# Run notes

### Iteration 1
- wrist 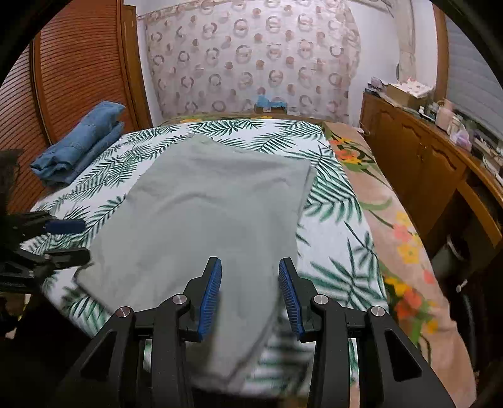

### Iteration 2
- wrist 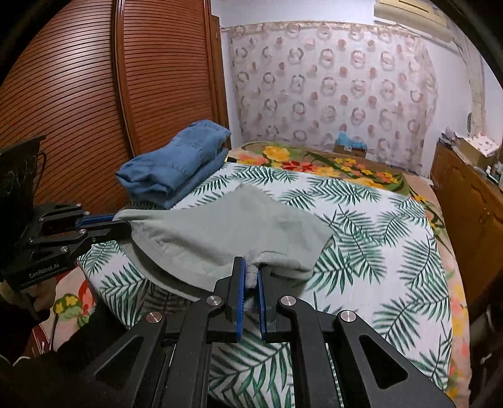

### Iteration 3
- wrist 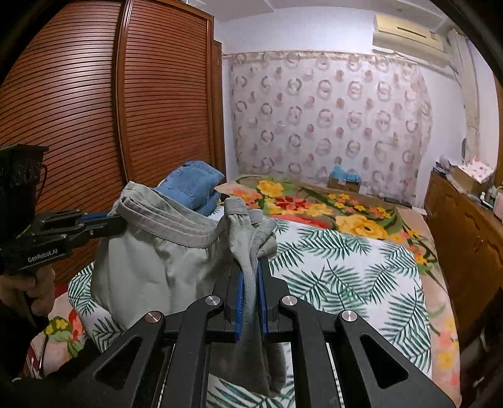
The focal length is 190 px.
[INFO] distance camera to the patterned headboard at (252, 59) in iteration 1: 162 cm
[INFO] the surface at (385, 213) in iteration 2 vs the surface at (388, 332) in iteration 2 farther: the surface at (385, 213) in iteration 2
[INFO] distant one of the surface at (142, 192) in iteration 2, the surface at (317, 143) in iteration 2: the surface at (317, 143) in iteration 2
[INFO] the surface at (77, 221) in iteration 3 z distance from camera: 17 cm
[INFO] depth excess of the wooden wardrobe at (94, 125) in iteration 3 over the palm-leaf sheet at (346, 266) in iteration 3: 24 cm
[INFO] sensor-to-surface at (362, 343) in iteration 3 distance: 6 cm
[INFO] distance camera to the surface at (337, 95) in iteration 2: 164 cm
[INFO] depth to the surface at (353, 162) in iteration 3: 189 cm
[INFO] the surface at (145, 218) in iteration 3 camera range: 19 cm
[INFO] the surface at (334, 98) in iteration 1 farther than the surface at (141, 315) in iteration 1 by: 171 cm
